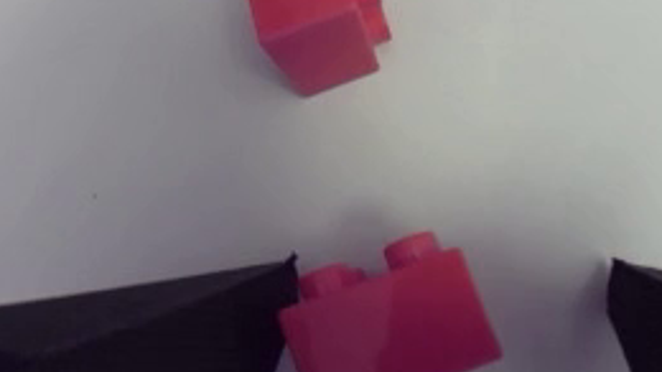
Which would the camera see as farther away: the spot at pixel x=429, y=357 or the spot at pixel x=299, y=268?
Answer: spot at pixel x=299, y=268
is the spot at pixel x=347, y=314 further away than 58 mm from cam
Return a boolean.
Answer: True
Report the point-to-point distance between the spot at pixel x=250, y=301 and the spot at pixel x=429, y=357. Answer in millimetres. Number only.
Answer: 29
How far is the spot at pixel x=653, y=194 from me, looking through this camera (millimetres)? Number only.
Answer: 111
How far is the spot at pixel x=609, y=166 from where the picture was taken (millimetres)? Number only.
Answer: 114
